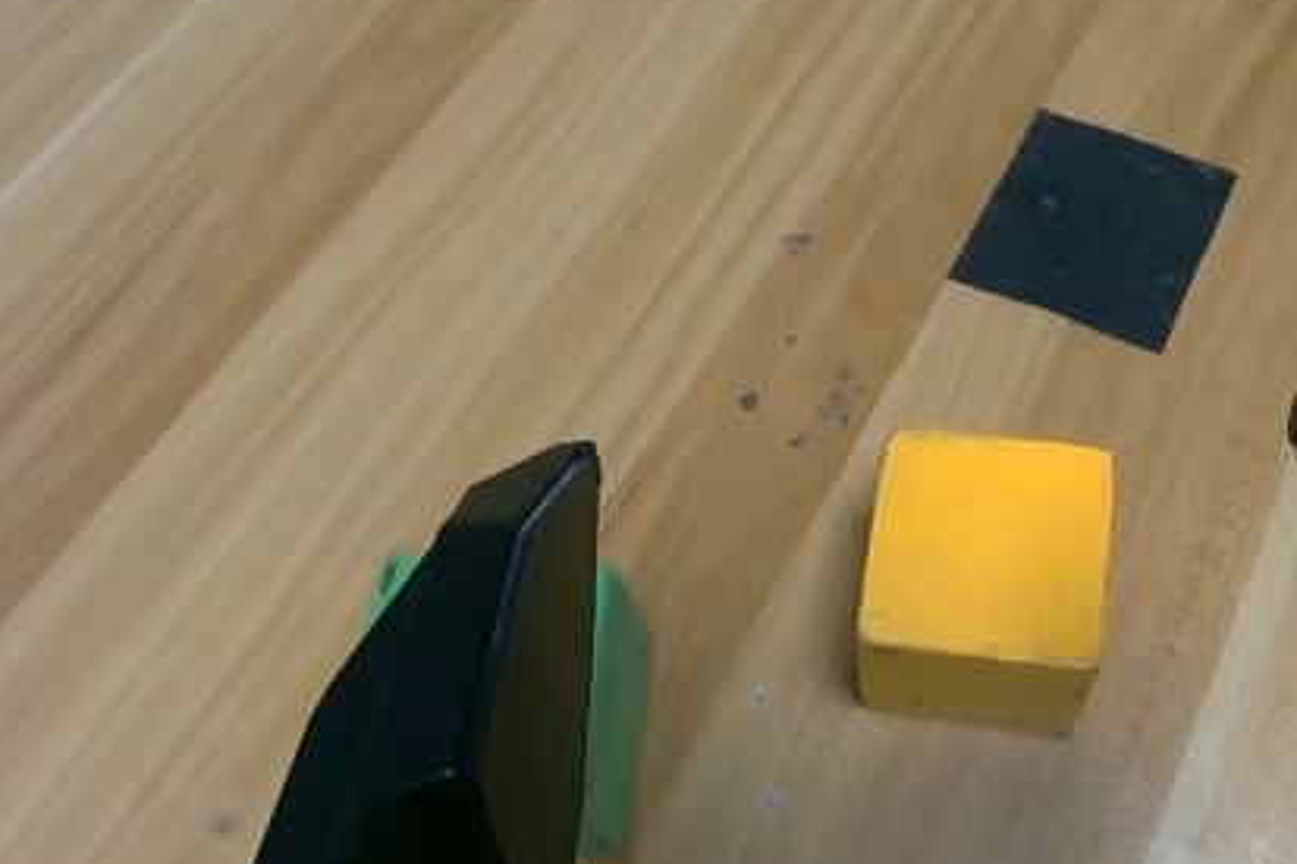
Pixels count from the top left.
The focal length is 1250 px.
Which way should the camera turn, left or right, for the yellow block seen at column 990, row 545 to still be visible after whatever is at the centre of the current view has left the frame? -> right
If the yellow block seen at column 990, row 545 is dragged toward the green block seen at column 620, row 680, which side of the yellow block seen at column 990, row 545 leads, right or left? -> left
